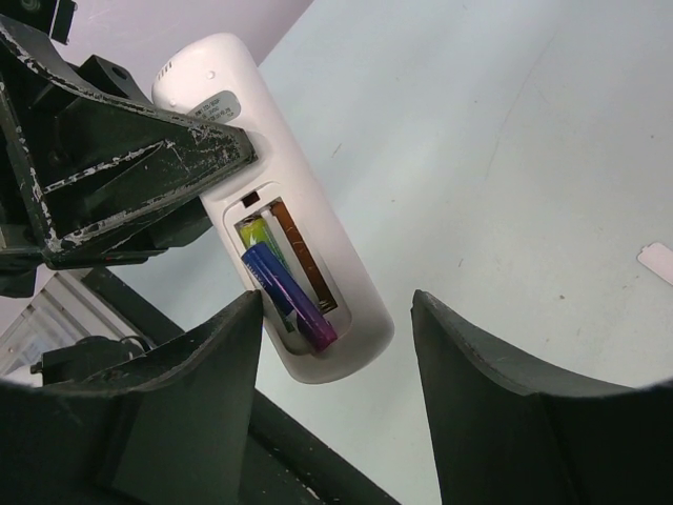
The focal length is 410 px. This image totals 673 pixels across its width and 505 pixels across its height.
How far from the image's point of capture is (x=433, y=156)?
51.8 cm

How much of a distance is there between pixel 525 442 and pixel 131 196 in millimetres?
154

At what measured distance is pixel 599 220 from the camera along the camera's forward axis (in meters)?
0.426

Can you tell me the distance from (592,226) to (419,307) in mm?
374

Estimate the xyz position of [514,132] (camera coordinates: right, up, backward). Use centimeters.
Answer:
(21.2, 15.1, -50.0)

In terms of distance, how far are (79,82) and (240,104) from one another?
0.067 metres

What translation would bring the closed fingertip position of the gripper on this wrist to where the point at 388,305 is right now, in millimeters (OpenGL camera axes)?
(53, -38, -302)

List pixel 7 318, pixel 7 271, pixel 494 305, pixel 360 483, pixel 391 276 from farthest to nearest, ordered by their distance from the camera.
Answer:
pixel 7 318
pixel 391 276
pixel 494 305
pixel 360 483
pixel 7 271

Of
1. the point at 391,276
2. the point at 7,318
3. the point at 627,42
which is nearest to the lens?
the point at 391,276

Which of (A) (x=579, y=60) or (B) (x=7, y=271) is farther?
(A) (x=579, y=60)

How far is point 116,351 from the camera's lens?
39.7cm

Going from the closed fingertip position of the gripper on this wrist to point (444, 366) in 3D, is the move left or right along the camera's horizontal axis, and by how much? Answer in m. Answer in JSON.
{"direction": "right", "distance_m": 0.027}

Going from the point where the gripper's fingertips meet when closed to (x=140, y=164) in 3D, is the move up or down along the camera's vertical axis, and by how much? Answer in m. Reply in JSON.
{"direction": "up", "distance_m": 0.051}

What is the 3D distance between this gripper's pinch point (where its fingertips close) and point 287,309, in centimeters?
1.9

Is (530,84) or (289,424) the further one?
(530,84)

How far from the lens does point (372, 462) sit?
0.390 m

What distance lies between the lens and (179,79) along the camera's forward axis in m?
0.157

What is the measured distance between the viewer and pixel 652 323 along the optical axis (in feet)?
1.223

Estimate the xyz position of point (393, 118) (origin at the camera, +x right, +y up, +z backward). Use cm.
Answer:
(7.2, 18.8, -56.4)

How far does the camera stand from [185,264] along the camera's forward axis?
0.562 meters

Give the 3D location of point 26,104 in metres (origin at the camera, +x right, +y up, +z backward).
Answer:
(-0.124, 0.059, -0.160)

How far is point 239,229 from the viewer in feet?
0.525

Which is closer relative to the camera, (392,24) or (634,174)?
(634,174)

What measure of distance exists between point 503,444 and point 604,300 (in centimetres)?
39.7

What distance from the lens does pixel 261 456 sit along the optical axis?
0.421 m

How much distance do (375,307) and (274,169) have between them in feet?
0.210

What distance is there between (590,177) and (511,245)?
118 mm
